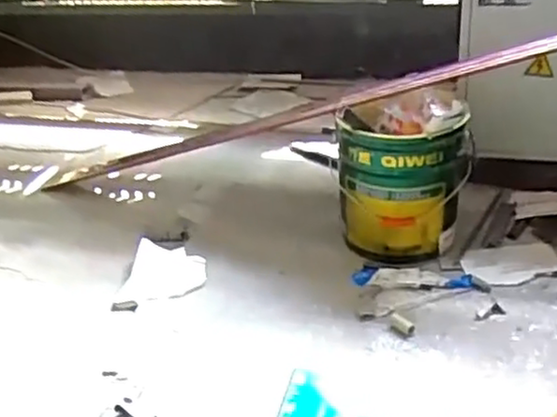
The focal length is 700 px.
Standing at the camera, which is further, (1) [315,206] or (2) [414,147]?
(1) [315,206]

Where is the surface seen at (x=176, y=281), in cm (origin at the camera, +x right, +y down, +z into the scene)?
(-23.6, 17.0, 162.9)

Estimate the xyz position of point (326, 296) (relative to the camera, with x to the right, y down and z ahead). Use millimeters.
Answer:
(108, 200, 1593)

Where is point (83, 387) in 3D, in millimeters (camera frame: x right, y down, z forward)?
(-374, 345, 1350)

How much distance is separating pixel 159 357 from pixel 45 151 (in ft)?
4.09

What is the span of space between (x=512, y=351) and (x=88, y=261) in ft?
3.42

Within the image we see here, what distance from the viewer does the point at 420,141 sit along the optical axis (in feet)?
4.87

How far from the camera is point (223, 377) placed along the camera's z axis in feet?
4.50

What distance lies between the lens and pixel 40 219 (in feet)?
6.53

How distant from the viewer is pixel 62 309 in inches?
62.49

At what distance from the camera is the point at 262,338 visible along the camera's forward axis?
144.7 centimetres

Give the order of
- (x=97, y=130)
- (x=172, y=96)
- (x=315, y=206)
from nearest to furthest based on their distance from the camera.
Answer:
(x=315, y=206)
(x=97, y=130)
(x=172, y=96)

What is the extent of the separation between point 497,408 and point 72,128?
179.0cm

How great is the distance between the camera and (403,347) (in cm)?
143.3

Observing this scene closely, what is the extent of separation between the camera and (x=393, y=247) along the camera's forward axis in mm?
1675

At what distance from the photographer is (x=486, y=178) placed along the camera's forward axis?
6.396 ft

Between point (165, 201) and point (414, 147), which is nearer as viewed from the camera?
point (414, 147)

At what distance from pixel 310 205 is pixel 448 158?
654 mm

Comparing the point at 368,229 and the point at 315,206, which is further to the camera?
the point at 315,206

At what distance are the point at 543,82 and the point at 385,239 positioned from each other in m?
0.56

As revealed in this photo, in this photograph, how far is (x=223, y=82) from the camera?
9.373 ft

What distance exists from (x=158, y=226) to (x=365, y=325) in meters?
0.75

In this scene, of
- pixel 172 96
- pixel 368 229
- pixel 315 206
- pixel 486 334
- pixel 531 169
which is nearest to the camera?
pixel 486 334
